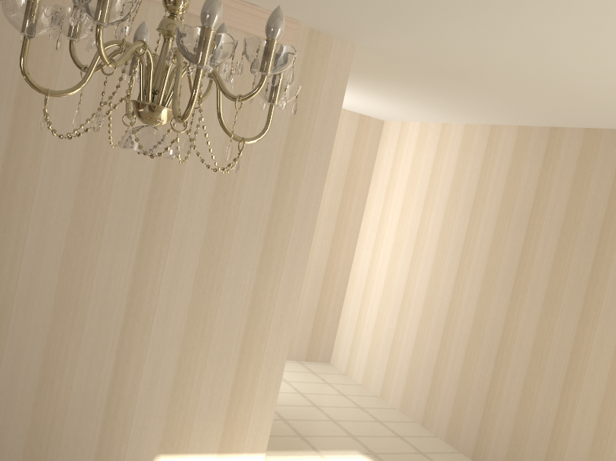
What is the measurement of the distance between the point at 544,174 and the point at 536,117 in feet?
1.46

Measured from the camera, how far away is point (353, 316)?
6.60 meters

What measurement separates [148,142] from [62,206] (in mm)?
1961

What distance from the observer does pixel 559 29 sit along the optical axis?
99.1 inches

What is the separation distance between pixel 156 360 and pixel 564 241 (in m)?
2.78

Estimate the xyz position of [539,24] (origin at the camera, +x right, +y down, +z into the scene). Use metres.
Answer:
(0.87, -0.78, 2.51)

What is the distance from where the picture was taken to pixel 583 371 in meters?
4.20

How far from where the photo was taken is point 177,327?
338cm

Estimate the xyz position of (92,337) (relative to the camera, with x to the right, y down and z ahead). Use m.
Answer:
(-1.00, 0.50, 3.20)

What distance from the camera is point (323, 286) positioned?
666 centimetres

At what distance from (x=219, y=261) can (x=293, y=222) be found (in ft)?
1.46

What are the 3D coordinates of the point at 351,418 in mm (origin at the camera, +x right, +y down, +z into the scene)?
(342, 1478, 5299)

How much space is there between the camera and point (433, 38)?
10.1 ft

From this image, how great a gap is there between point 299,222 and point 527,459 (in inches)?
93.2

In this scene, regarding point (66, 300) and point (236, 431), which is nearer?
point (66, 300)

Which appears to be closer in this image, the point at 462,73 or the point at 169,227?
the point at 169,227

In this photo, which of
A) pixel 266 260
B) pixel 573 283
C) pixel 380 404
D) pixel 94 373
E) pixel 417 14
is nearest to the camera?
pixel 417 14

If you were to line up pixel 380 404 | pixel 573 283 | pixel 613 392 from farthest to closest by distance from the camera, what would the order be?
1. pixel 380 404
2. pixel 573 283
3. pixel 613 392

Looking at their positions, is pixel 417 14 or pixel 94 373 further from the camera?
pixel 94 373

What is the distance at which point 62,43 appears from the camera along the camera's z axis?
9.65ft

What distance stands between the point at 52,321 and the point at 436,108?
3236 mm

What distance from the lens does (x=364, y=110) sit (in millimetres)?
6256

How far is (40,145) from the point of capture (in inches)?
117
